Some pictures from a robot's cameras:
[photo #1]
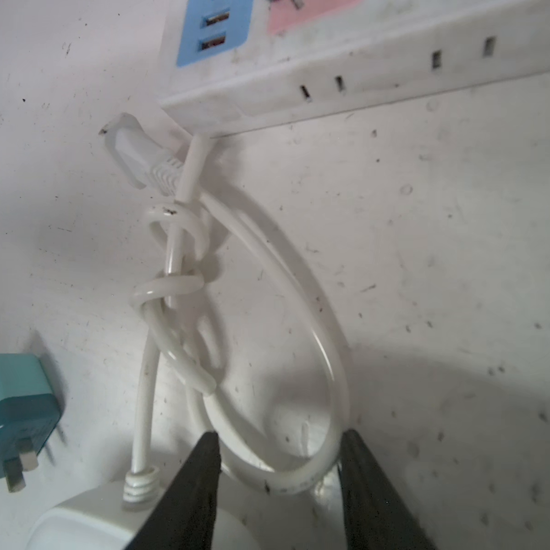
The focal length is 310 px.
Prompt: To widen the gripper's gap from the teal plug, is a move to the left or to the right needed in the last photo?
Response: right

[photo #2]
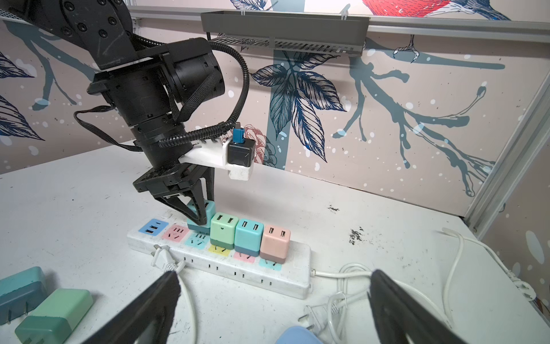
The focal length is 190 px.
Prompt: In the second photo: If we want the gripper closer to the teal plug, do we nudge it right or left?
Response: left

